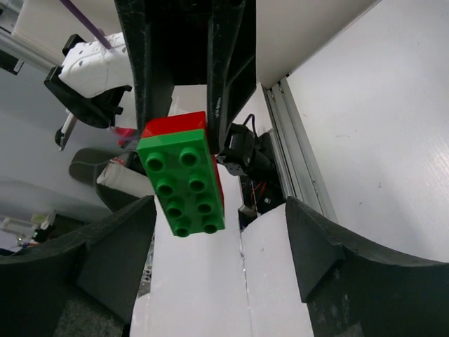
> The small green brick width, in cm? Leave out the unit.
2.9
